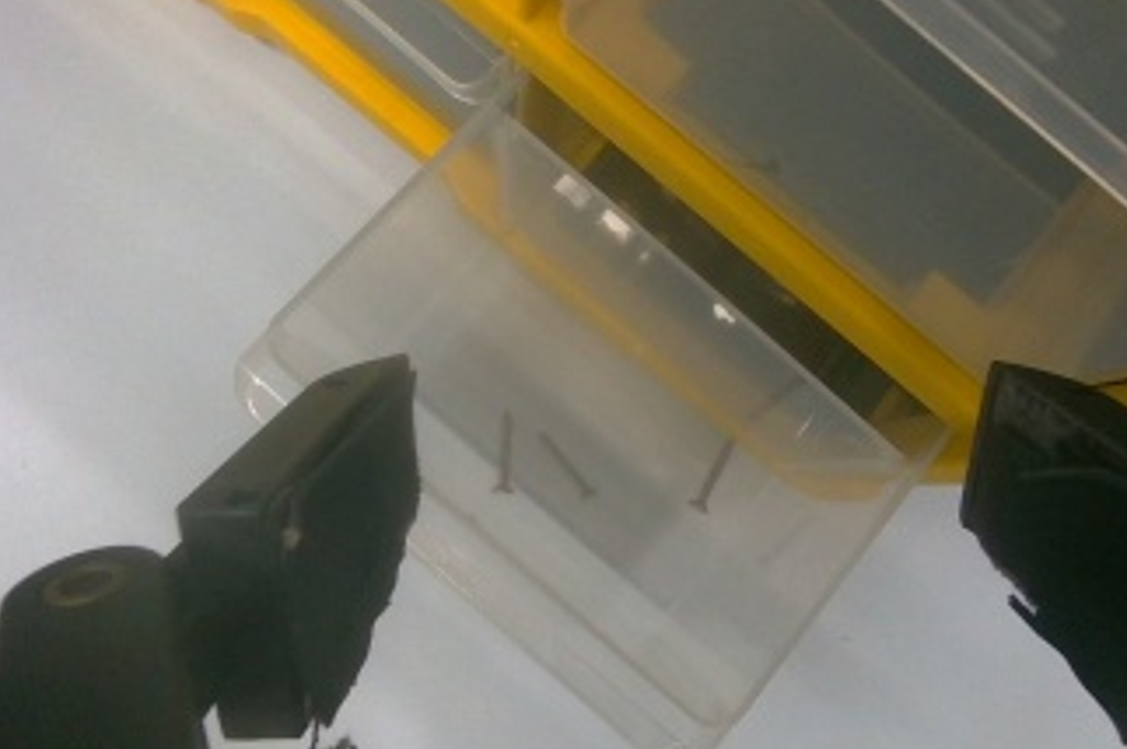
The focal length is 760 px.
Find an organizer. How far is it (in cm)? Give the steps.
Location: (663, 488)
Edge pixels: (366, 231), (818, 608)
Size in pixels = √((818 − 366)² + (608 − 231)²) = 589 px
Real size ≈ 11.8 cm
Distance = focal length × real size / size in pixels = 760 × 11.8 / 589 = 15.2 cm
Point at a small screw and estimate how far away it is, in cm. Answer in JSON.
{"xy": [572, 467], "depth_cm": 15.9}
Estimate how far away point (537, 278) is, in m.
0.162
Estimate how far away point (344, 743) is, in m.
0.231
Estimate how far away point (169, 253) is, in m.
0.245
